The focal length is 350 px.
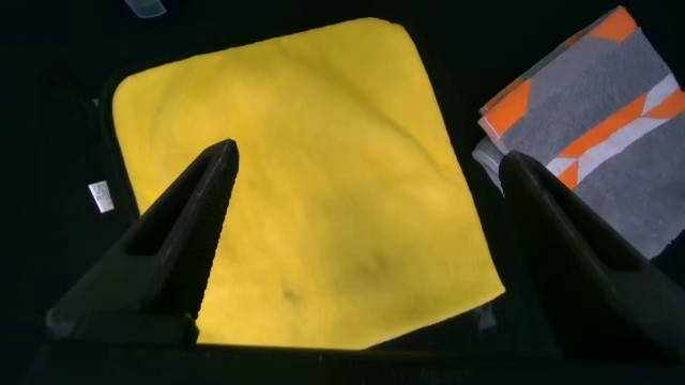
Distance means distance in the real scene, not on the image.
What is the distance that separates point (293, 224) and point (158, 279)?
215 millimetres

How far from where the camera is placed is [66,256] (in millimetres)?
269

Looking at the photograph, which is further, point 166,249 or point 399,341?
point 399,341

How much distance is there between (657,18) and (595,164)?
15.6 cm

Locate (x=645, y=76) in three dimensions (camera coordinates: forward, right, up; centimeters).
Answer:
(29.3, 26.6, 9.8)

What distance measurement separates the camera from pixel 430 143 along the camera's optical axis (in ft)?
0.952

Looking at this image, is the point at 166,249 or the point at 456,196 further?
the point at 456,196

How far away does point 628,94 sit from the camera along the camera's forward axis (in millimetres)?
294

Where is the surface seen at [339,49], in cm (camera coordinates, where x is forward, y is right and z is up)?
(28.7, 0.3, 11.8)

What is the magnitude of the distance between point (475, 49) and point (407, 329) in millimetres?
251

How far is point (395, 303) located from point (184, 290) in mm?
234

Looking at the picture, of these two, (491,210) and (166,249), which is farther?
(491,210)

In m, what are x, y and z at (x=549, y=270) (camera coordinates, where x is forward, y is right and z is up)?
(0.091, 0.057, -0.021)

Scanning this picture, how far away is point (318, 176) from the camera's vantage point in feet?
0.941

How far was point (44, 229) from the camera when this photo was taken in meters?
0.270

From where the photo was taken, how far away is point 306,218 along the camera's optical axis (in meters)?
0.285

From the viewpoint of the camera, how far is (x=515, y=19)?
12.25 inches

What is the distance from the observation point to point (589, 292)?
76 mm

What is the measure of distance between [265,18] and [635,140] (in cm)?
34.5

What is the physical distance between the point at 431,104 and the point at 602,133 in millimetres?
150

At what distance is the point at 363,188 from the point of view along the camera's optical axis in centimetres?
28.8
